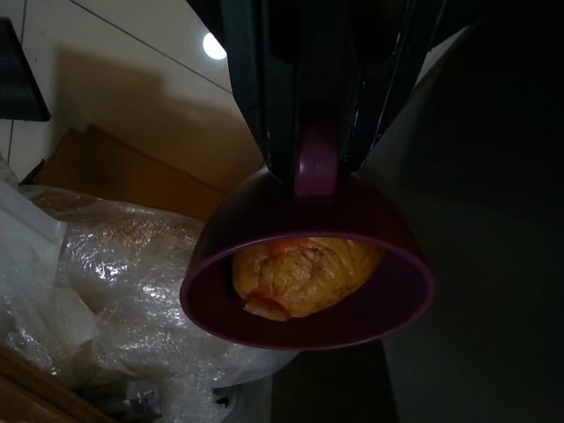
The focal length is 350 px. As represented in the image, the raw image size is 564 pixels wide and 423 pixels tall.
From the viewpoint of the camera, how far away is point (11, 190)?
56.4 cm

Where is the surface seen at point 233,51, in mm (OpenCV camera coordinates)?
(-10, -31, 67)

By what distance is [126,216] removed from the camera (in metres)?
0.631

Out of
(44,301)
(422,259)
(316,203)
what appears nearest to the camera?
(316,203)

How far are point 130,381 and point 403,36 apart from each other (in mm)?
742

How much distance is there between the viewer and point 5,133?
903 millimetres

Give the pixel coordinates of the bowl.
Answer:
[308, 333]

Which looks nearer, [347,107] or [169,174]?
[347,107]

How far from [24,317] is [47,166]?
28.4 centimetres

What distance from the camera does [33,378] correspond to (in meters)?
0.549

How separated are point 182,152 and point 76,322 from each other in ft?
1.541

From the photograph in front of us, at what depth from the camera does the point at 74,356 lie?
61.8 centimetres

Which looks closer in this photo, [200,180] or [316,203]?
[316,203]

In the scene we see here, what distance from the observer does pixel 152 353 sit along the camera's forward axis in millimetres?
640

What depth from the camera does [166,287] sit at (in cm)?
63.0

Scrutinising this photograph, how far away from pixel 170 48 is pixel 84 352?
627 mm

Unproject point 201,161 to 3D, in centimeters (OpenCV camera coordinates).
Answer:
(-21.5, -14.1, 92.1)

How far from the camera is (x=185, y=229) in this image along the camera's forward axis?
656 millimetres
